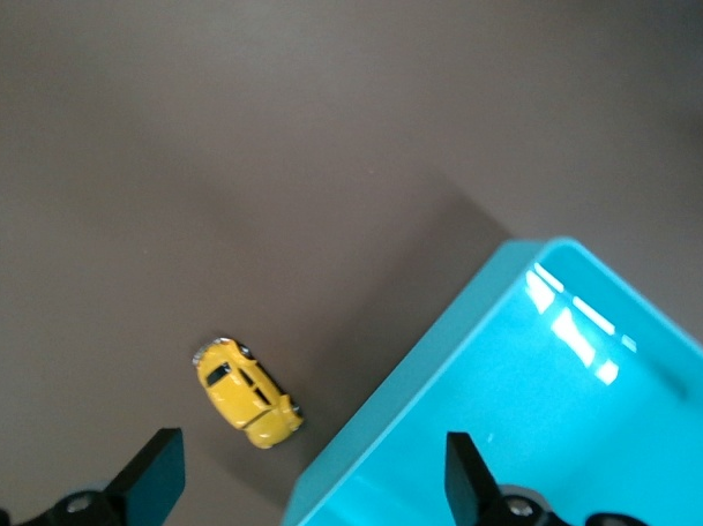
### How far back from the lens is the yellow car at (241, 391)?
370 mm

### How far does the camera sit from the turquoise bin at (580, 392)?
399 mm

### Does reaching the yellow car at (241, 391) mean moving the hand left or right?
left

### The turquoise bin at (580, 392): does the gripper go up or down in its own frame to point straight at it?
down

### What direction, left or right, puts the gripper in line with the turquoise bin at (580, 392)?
right

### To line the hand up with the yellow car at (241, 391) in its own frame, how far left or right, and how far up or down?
left: 75 mm, down: 58 mm

